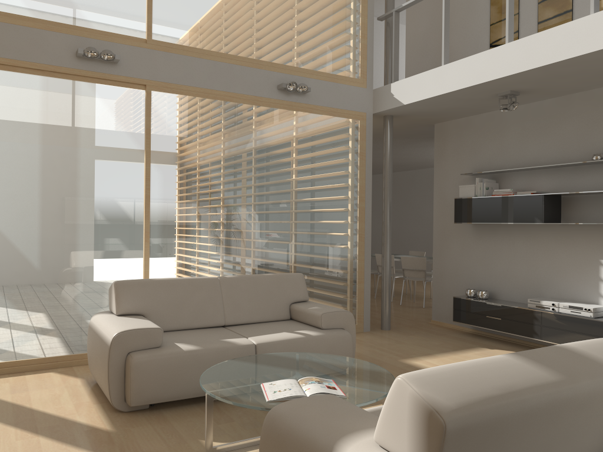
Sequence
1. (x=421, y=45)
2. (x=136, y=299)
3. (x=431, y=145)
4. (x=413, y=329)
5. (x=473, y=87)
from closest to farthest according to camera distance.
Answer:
(x=136, y=299) → (x=473, y=87) → (x=413, y=329) → (x=421, y=45) → (x=431, y=145)

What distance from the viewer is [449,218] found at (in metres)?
6.84

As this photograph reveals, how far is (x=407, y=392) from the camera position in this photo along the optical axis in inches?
62.9

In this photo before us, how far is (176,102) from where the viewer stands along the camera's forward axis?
5.21 metres

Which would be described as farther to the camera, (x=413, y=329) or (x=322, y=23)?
(x=413, y=329)

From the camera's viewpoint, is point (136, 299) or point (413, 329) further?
point (413, 329)

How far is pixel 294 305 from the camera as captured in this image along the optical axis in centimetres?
484

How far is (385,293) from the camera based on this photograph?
21.5ft

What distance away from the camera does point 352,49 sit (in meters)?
6.31

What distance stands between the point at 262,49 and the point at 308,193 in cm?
166

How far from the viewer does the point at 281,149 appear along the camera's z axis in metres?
5.82

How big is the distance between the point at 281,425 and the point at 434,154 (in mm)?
5659

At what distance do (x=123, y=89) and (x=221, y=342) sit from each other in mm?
2661

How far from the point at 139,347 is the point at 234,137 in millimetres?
2632

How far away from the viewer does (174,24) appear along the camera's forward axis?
17.0 feet

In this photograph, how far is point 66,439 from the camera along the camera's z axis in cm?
314

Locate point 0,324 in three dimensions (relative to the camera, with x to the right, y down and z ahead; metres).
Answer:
(-2.58, 0.84, 4.47)

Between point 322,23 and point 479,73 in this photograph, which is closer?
point 479,73

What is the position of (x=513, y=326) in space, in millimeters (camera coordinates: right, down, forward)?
(2284, 1083, 5635)

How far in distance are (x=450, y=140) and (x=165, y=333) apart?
449 cm

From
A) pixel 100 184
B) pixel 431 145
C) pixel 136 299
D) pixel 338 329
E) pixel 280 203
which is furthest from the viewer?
pixel 431 145

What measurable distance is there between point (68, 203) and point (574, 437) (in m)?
4.33

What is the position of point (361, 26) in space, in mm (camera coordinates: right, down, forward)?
(737, -2441, 6376)
